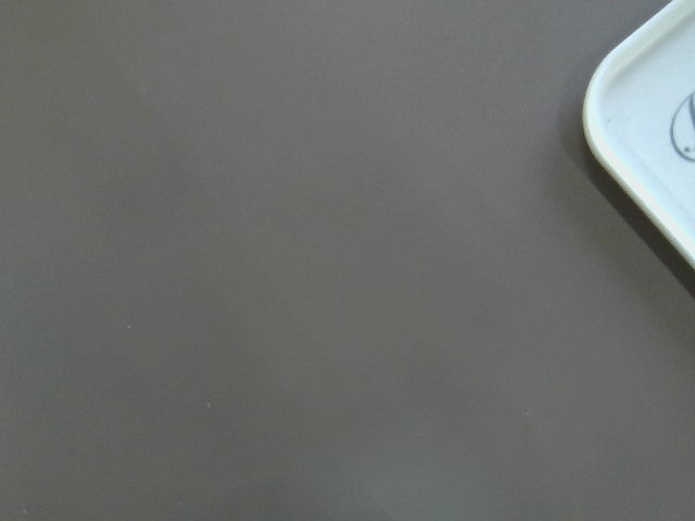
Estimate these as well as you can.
Prompt: Checking: how far is the point at (x=172, y=314) from my camera right now?
a: 135 mm
b: 273 mm
Response: b

Prompt: Checking: how far is the point at (x=617, y=246) from my camera right now?
a: 132 mm
b: 225 mm
c: 78 mm
Response: b

Prompt: Checking: how far is the point at (x=430, y=398) from my camera right now?
a: 243 mm
b: 487 mm
Response: a

Prompt: Checking: how far is the point at (x=457, y=245) from my camera right now?
a: 57 mm
b: 241 mm
c: 117 mm
Response: b

Prompt: Checking: how far is the point at (x=442, y=143) from my camera right now?
a: 60 mm
b: 243 mm
c: 120 mm
Response: b

Prompt: Checking: how far is the point at (x=131, y=492) from my camera right now?
a: 475 mm
b: 811 mm
c: 163 mm
d: 279 mm
Response: d

Prompt: distance camera the point at (x=606, y=439)
a: 226 mm
b: 129 mm
Response: a

